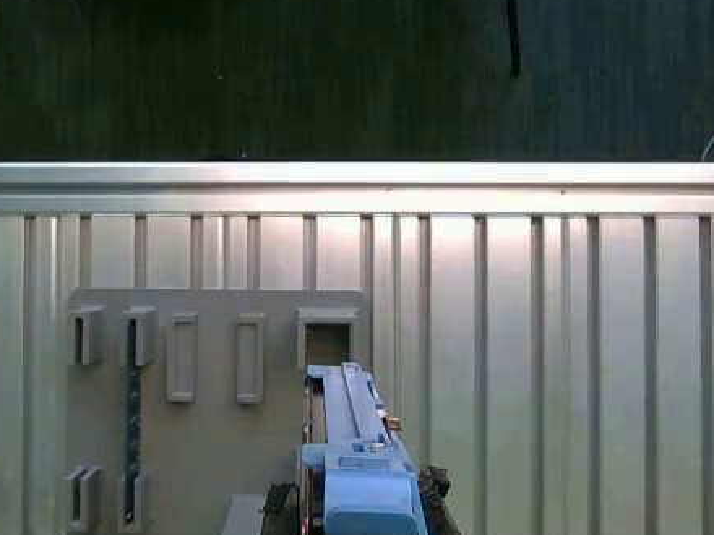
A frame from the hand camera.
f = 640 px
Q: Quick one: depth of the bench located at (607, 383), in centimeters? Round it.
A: approx. 46 centimeters
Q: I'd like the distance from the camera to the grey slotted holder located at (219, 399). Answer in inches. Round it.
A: approx. 17 inches
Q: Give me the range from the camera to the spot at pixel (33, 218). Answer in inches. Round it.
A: approx. 17 inches
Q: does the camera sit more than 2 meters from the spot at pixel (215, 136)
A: no
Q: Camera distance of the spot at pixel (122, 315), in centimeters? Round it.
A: approx. 42 centimeters
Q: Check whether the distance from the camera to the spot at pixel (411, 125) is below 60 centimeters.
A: no
